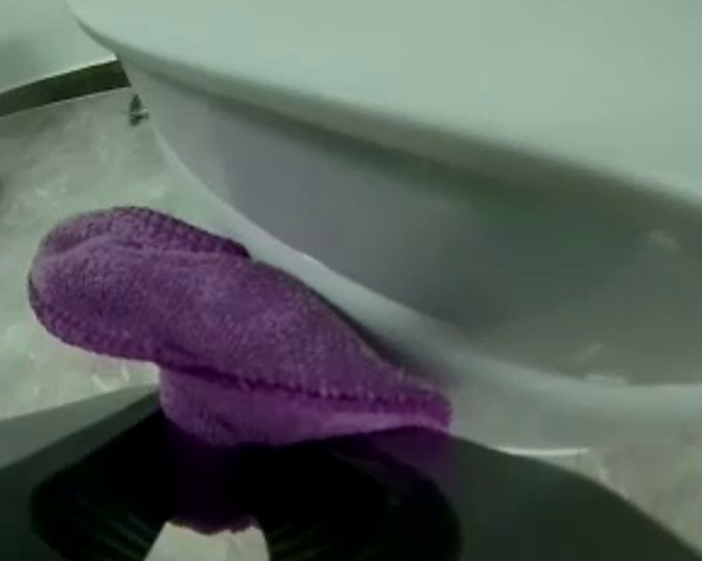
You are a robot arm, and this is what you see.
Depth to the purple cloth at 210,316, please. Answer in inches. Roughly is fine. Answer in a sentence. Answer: The purple cloth at 210,316 has a depth from the camera of 3 in.
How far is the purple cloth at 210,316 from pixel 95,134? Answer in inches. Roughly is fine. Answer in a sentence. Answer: The purple cloth at 210,316 and pixel 95,134 sit about 40 in from each other.
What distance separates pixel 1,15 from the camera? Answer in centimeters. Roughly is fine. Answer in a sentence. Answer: Pixel 1,15 sits 56 cm from the camera.
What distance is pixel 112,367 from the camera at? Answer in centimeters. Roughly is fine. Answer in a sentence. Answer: In this image, the depth of pixel 112,367 is roughly 51 cm.
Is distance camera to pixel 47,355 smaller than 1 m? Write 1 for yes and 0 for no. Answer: 1
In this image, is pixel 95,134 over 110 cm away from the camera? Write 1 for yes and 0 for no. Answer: 0
